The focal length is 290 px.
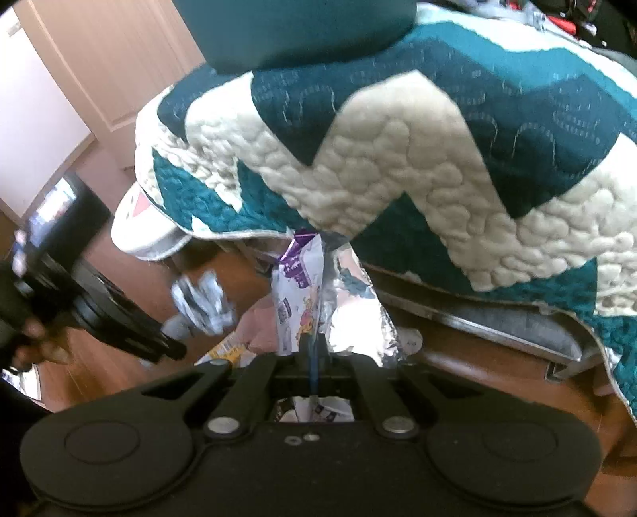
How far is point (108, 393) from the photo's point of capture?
523mm

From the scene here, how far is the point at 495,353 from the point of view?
39.7cm

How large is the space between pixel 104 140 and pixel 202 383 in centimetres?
133.4

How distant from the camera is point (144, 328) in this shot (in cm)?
19.7

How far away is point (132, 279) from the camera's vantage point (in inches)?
27.33

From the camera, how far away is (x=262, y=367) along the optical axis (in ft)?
0.293

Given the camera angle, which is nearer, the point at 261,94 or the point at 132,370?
the point at 261,94

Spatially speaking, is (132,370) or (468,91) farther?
(132,370)

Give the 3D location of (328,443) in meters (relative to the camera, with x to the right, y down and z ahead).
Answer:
(0.003, 0.034, 0.051)

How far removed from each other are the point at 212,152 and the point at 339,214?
0.136 m

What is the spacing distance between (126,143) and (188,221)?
0.915 m

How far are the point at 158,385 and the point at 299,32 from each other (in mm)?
232

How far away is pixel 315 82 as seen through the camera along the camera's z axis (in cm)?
17.2

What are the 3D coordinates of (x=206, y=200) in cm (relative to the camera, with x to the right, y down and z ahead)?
(-13.2, -8.4, 34.1)

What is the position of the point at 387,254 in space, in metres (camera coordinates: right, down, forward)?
(0.066, -0.013, 0.260)

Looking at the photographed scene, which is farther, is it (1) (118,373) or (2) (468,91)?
(1) (118,373)

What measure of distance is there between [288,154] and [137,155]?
0.838 ft

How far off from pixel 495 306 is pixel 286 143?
32.2 cm

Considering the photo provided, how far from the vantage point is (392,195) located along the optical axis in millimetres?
194

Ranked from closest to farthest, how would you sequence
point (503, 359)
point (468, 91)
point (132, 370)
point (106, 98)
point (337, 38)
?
1. point (468, 91)
2. point (337, 38)
3. point (503, 359)
4. point (132, 370)
5. point (106, 98)

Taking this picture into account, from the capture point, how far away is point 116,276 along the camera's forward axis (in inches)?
28.37

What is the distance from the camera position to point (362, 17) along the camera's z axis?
154 millimetres

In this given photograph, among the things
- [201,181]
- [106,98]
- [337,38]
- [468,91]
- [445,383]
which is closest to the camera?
[445,383]
